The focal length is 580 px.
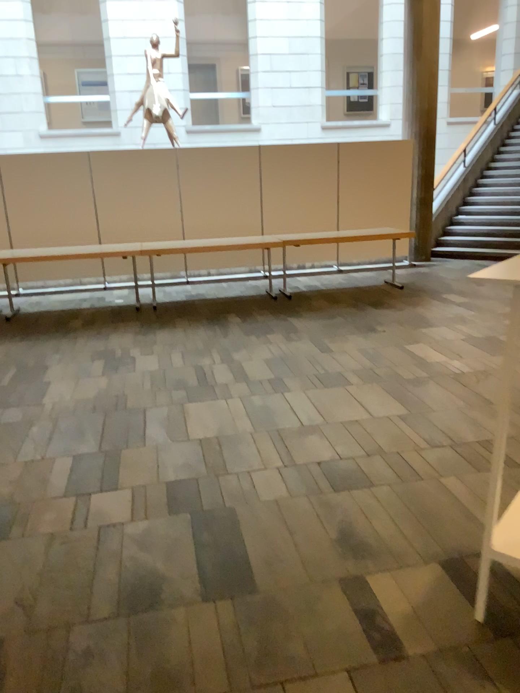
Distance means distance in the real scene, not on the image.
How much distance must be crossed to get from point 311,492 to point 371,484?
0.30 meters

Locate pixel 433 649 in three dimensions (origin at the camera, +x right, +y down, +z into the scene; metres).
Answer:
(0.55, 0.98, 1.84)

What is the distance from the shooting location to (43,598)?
7.05 feet

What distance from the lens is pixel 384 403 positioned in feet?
12.6

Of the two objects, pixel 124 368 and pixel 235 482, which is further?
pixel 124 368

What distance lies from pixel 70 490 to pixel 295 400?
1.64 metres

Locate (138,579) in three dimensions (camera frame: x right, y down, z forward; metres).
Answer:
(-0.48, 0.91, 2.23)

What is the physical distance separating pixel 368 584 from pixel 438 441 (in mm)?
1322

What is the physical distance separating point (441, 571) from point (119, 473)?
168 cm

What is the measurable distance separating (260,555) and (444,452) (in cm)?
130

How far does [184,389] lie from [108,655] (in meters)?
2.46

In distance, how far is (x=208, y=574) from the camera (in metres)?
2.25

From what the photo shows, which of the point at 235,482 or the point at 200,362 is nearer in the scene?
the point at 235,482

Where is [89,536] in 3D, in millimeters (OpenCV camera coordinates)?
(-754, 841, 2525)

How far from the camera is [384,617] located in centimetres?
198

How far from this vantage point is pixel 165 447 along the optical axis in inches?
132

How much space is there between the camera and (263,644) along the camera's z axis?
6.21ft

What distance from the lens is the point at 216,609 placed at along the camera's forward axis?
2.06 m

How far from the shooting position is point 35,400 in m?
4.13

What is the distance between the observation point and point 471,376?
4.27 m
